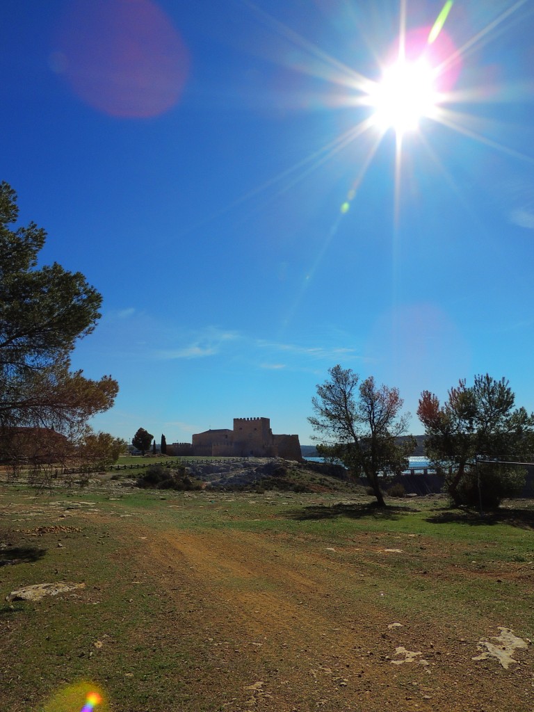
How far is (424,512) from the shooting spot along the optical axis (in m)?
23.4

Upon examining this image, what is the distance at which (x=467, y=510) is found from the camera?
2398cm

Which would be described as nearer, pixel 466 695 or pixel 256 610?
pixel 466 695

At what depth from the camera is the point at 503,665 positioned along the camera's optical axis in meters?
5.02

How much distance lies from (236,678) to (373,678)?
1511mm

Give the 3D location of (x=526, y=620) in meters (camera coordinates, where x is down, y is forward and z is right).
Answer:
(3.86, 6.39, 3.79)

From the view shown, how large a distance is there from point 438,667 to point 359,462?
22.1m

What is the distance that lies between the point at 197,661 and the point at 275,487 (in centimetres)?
3676

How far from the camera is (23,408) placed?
1227cm

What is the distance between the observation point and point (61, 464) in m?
12.4

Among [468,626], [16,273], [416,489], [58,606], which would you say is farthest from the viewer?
[416,489]

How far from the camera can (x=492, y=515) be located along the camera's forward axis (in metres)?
21.0

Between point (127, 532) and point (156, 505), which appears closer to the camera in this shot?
point (127, 532)

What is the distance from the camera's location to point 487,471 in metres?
24.6

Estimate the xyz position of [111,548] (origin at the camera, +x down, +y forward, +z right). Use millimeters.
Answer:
(5205, 11805, -4192)

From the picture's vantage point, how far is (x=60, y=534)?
14070 mm

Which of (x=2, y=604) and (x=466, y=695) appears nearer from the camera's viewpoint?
(x=466, y=695)

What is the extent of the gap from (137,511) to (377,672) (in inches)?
711

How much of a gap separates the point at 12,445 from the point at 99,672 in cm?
900

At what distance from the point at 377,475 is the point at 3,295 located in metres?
22.7

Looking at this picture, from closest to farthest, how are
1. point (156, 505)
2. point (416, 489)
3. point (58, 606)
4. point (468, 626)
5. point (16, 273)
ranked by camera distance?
point (468, 626) < point (58, 606) < point (16, 273) < point (156, 505) < point (416, 489)

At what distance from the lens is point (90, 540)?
13.0 m

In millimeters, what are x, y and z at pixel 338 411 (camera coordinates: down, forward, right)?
(3505, 27406, 4507)
